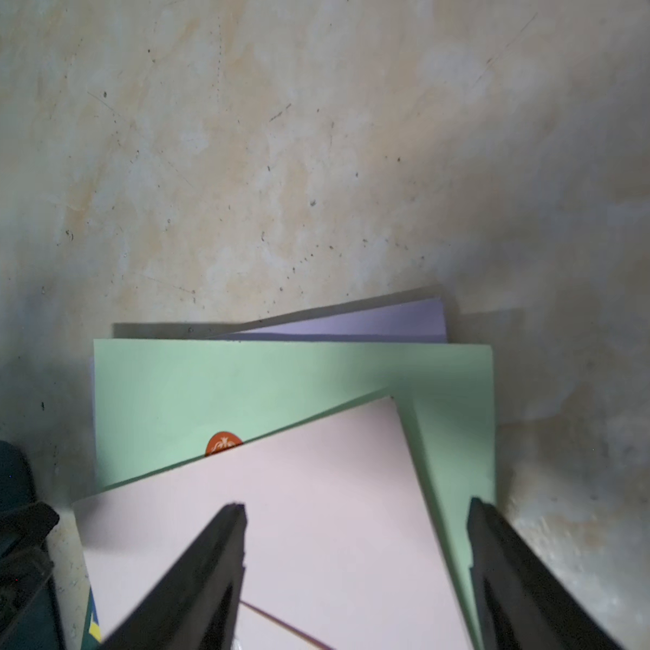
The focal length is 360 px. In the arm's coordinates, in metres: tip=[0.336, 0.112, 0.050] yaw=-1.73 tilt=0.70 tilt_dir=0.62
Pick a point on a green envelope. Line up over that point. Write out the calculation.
Green envelope: at (176, 391)
Where the gripper would land: (393, 480)
Gap right in the image ≈ -0.115 m
Gap up in the image ≈ 0.017 m
Image right, in the arm's axes = (cos(yaw), sin(yaw)) = (cos(-1.73), sin(-1.73)) = (-0.159, -0.987)
Image up, in the arm's axes = (-sin(yaw), cos(yaw)) = (0.987, -0.159)
Move = gap right × image right + gap up × image up = -0.115 × (-0.159, -0.987) + 0.017 × (0.987, -0.159) = (0.035, 0.111) m
Target = tip + move = (0.336, 0.112) + (0.035, 0.111) = (0.371, 0.223) m
Distance to move = √(0.035² + 0.111²) = 0.116 m
Lined up before the move (within 0.02 m)? 0.116 ≥ 0.02, so no
